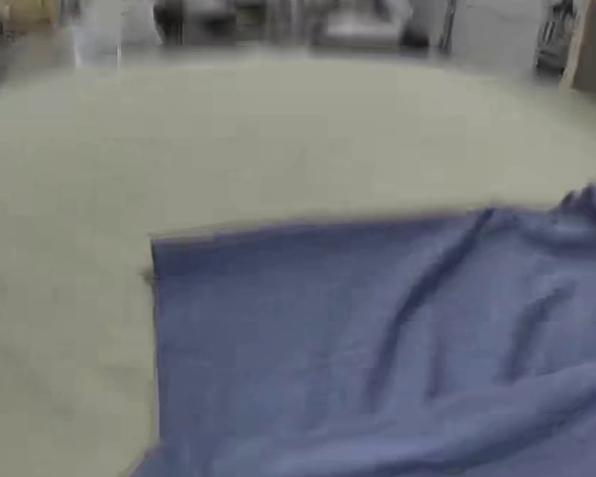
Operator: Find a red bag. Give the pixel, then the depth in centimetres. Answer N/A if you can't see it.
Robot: N/A
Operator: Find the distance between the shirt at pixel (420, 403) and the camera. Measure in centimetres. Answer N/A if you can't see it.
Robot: 21.0 cm
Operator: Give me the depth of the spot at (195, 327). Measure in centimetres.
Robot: 24.5 cm
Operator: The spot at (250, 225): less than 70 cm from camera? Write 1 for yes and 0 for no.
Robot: 1
